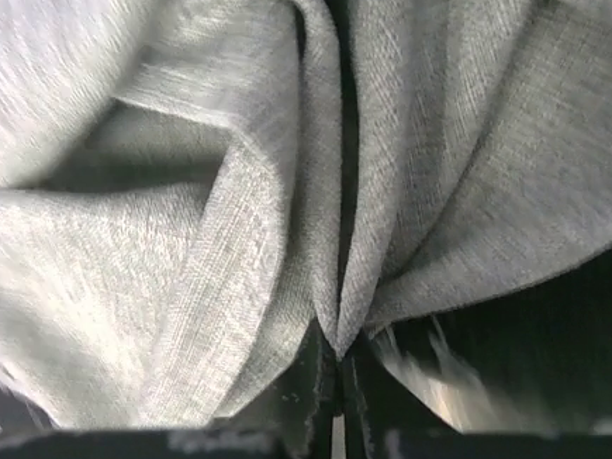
Q: From this vantage point, how far off is the point at (500, 37)?
A: 4.5 in
Q: whats closer to the camera the point at (405, 323) or the point at (85, 300)
A: the point at (405, 323)
Q: How far do you reckon the point at (421, 86) is from the point at (96, 151)?
A: 4.1 in
Q: How far does the camera sit from the point at (96, 151)?
A: 6.9 in
Q: Quick one: depth of the point at (421, 86)?
A: 4.8 in
Q: I'd like the distance from the camera to the point at (370, 51).
A: 4.6 in
Q: how far away is the point at (230, 272) from the camera in this shot
A: 5.7 in
